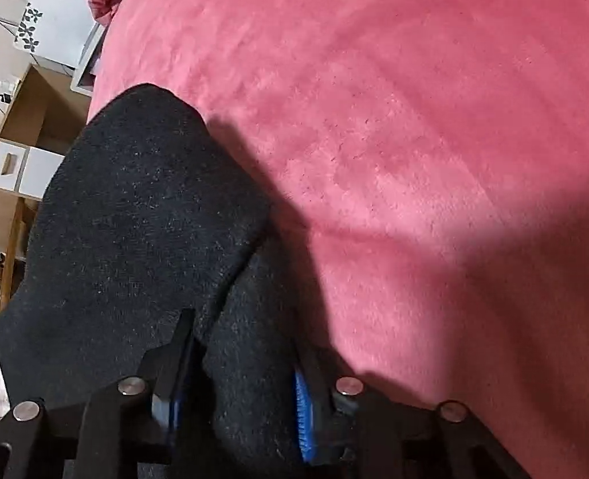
Prompt: How far off is point column 10, row 130 from whoever took this picture? In metres, please.
Response: Around 1.286 meters.

Prompt: how far the cover seen at column 447, row 82 from point column 507, row 179
In metres, please.
Response: Roughly 0.039 meters in a straight line.

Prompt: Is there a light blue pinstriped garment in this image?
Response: no

